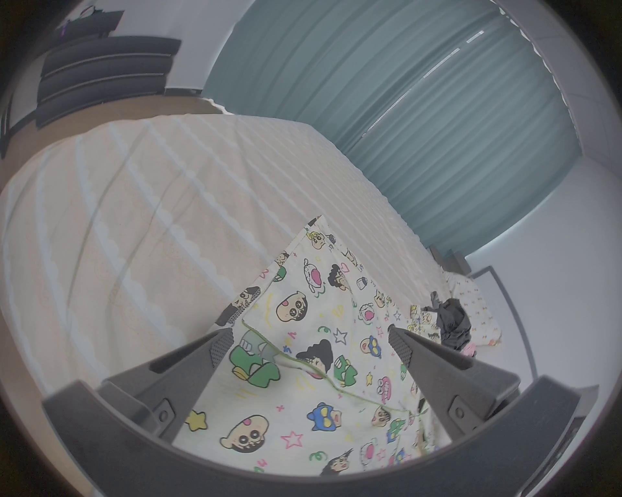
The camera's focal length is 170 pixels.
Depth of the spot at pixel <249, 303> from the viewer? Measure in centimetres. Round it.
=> Maybe 18 cm.
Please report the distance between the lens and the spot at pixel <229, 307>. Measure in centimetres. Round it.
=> Somewhere near 16 cm.
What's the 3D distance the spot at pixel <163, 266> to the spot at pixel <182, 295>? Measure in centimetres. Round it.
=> 4 cm or so.
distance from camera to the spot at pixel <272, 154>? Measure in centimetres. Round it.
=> Close to 42 cm.
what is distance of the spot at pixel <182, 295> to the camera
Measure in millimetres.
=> 140 mm or so.
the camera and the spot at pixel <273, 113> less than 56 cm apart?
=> nope
